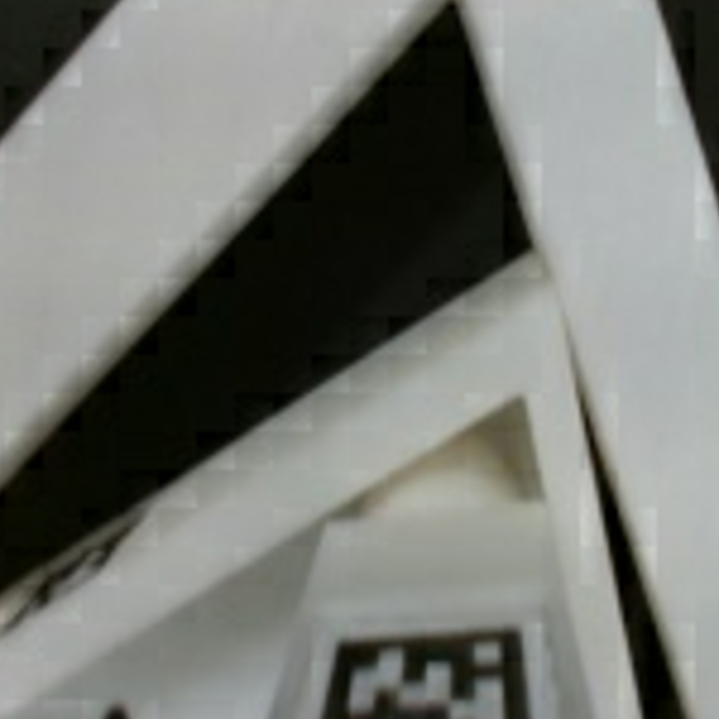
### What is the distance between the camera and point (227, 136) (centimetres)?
10.3 centimetres

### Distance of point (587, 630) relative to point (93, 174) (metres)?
0.076 metres

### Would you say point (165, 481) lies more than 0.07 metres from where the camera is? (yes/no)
yes

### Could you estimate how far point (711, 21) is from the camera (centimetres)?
12.2 centimetres

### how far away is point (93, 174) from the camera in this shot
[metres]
0.106 metres

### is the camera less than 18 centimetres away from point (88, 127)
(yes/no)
yes

